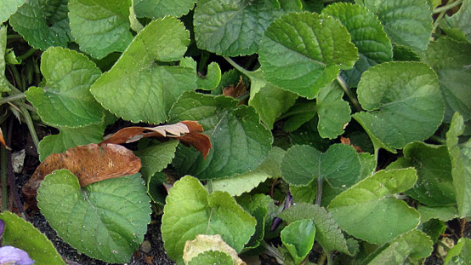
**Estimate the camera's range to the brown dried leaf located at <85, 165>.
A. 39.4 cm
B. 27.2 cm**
B

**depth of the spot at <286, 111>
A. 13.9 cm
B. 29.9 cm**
B

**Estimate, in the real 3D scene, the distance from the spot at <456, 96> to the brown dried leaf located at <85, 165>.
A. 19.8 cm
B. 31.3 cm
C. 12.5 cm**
C

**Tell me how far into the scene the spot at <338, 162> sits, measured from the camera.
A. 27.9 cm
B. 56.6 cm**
A

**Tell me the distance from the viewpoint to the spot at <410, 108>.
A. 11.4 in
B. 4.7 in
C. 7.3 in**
A

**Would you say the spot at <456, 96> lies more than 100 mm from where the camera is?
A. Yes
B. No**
A

